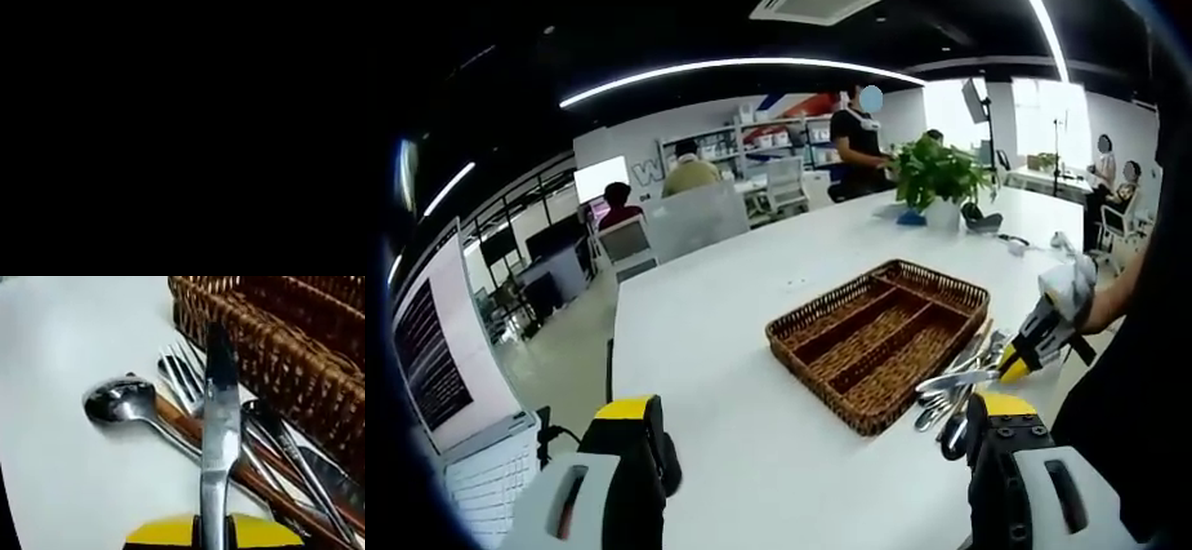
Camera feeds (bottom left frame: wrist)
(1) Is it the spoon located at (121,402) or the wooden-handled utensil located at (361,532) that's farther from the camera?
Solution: The spoon is farther.
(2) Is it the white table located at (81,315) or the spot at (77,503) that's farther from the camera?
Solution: The white table located at (81,315) is farther.
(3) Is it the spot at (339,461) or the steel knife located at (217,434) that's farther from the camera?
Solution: The spot at (339,461) is farther.
